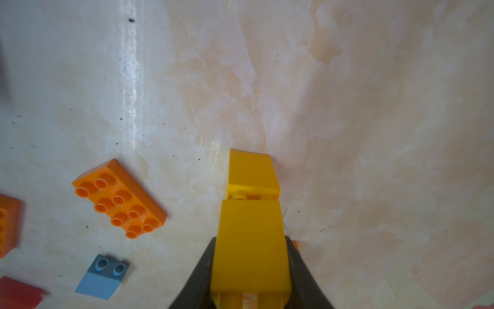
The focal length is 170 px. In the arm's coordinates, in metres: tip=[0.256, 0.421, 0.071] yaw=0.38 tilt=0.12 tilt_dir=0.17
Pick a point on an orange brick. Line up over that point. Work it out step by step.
Orange brick: pixel (107, 185)
Spot straight below the gripper: (240, 179)
Error right in the picture ≈ -0.094 m
Error up in the picture ≈ 0.012 m (as if seen from straight overhead; perspective puts the point's pixel below the landing spot)
Picture right, in the arm's axes = (cos(yaw), sin(yaw)) = (cos(0.38), sin(0.38)) = (0.929, 0.371)
Picture up, in the arm's axes = (-sin(yaw), cos(yaw)) = (-0.371, 0.929)
Move = error right × picture right + error up × picture up = -0.094 × (0.929, 0.371) + 0.012 × (-0.371, 0.929) = (-0.092, -0.024) m
New position = tip + move = (0.256, 0.421) + (-0.092, -0.024) = (0.164, 0.397) m
Length of the move = √((-0.092)² + (-0.024)²) = 0.095 m
Lined up already (within 0.02 m)? 0.095 ≥ 0.02, so no
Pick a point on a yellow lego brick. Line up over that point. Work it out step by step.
Yellow lego brick: pixel (251, 268)
Spot straight below the gripper: (240, 179)
Error right in the picture ≈ -0.002 m
Error up in the picture ≈ 0.019 m (as if seen from straight overhead; perspective puts the point's pixel below the landing spot)
Picture right, in the arm's axes = (cos(yaw), sin(yaw)) = (cos(0.38), sin(0.38)) = (0.929, 0.371)
Picture up, in the arm's axes = (-sin(yaw), cos(yaw)) = (-0.371, 0.929)
Move = error right × picture right + error up × picture up = -0.002 × (0.929, 0.371) + 0.019 × (-0.371, 0.929) = (-0.009, 0.017) m
New position = tip + move = (0.256, 0.421) + (-0.009, 0.017) = (0.247, 0.438) m
Length of the move = √((-0.009)² + 0.017²) = 0.019 m
Lined up already (within 0.02 m)? 0.019 < 0.02, so yes
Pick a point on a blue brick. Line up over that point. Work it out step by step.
Blue brick: pixel (102, 280)
Spot straight below the gripper: (240, 179)
Error right in the picture ≈ -0.137 m
Error up in the picture ≈ -0.095 m
Picture right, in the arm's axes = (cos(yaw), sin(yaw)) = (cos(0.38), sin(0.38)) = (0.929, 0.371)
Picture up, in the arm's axes = (-sin(yaw), cos(yaw)) = (-0.371, 0.929)
Move = error right × picture right + error up × picture up = -0.137 × (0.929, 0.371) + (-0.095) × (-0.371, 0.929) = (-0.092, -0.139) m
New position = tip + move = (0.256, 0.421) + (-0.092, -0.139) = (0.164, 0.282) m
Length of the move = √((-0.092)² + (-0.139)²) = 0.167 m
Lined up already (within 0.02 m)? 0.167 ≥ 0.02, so no
